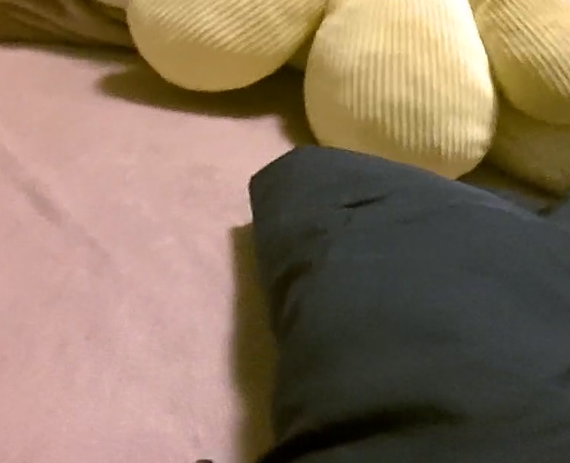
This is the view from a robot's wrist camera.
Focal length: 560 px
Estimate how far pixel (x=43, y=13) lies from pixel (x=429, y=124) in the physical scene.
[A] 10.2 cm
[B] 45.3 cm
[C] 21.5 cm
[B]
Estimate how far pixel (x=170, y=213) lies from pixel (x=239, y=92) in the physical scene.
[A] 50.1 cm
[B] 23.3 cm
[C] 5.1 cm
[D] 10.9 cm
[B]
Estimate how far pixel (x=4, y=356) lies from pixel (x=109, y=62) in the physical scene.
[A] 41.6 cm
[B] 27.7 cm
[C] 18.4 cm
[A]
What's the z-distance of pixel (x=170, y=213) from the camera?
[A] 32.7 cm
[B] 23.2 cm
[A]
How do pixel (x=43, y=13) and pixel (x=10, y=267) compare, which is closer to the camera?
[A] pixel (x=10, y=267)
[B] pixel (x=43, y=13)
[A]
